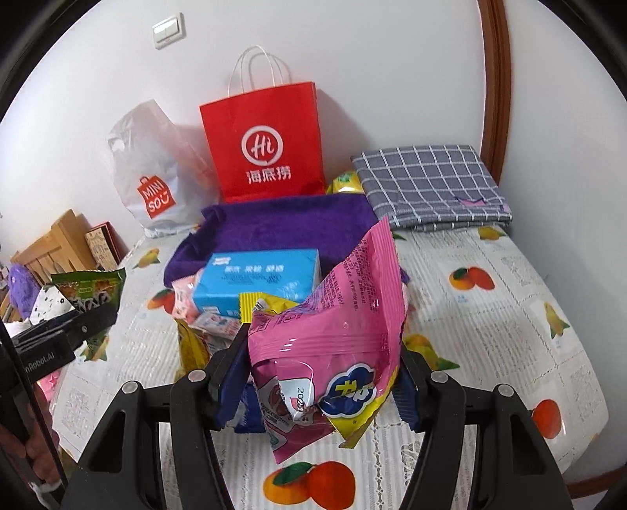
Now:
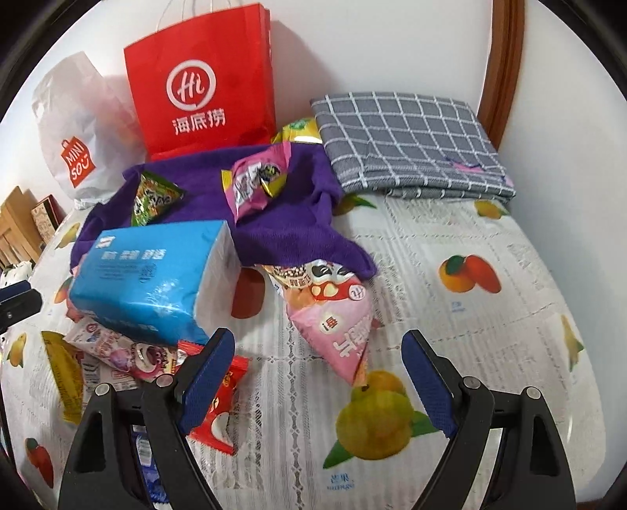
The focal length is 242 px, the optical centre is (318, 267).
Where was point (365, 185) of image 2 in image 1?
[398, 225]
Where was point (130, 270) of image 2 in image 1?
[258, 277]
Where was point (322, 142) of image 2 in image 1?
[364, 193]
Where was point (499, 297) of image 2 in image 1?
[493, 292]
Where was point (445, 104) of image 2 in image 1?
[453, 150]
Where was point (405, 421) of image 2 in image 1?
[433, 362]
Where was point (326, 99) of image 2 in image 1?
[363, 156]
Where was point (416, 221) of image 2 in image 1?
[434, 247]
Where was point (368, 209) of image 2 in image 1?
[401, 241]
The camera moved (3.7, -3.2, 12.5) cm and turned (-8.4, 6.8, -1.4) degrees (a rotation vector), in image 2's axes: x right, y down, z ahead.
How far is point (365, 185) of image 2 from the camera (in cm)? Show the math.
In image 1: (398, 225)
Lens distortion: small
With the camera's turn undone = (398, 225) rotated by (8.4, -6.8, 1.4) degrees = (371, 191)
Shift in x = 371 - 365 = 6 px, too small to triangulate
Depth by eye ≈ 26.8 cm
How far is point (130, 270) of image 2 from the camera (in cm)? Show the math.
In image 1: (258, 277)
Lens distortion: too large to triangulate
Depth by eye ≈ 13.9 cm
